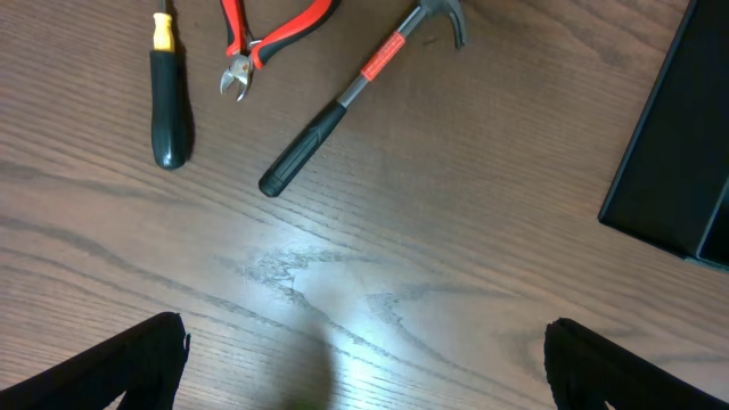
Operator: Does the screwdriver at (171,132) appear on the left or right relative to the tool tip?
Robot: left
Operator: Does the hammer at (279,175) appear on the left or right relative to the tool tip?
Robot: left
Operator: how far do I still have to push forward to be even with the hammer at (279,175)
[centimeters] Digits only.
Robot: 17.0
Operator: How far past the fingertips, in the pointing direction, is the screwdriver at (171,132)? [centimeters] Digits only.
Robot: 16.8
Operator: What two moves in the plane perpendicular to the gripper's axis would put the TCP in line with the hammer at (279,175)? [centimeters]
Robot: left: 6.0, then down: 2.3
